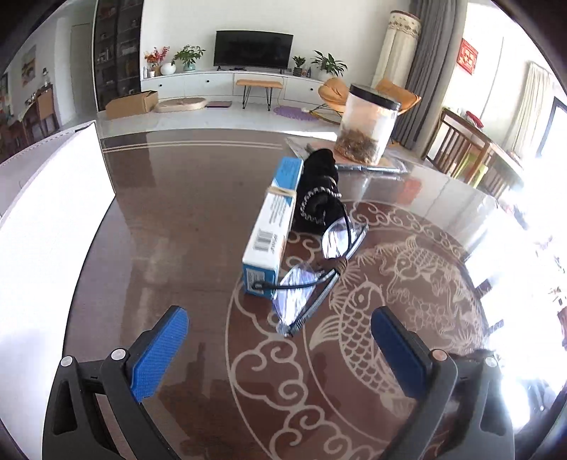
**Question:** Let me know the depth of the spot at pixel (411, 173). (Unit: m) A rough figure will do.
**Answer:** about 0.37 m

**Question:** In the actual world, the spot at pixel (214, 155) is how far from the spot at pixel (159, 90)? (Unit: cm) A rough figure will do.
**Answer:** about 278 cm

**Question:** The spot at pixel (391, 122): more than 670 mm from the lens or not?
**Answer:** no

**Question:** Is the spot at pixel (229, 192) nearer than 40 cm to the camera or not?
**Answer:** yes

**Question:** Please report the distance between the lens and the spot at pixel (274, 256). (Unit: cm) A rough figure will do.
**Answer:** about 14 cm

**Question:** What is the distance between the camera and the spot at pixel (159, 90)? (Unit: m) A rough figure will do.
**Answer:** about 1.89 m

